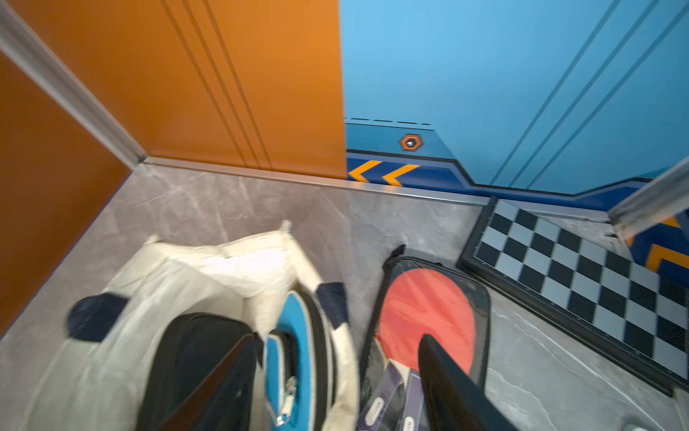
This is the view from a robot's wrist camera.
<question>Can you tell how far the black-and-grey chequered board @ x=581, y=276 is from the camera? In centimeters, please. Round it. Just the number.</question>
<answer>40</answer>
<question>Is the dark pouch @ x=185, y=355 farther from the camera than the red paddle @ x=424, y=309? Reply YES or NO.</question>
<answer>NO.</answer>
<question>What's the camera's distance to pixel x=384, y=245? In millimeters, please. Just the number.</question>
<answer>500</answer>
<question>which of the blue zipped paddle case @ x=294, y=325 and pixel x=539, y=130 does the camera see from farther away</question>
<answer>pixel x=539, y=130</answer>
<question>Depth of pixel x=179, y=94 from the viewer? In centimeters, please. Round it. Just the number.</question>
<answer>51</answer>
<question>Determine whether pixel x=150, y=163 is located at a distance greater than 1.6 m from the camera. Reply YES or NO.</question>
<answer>NO.</answer>
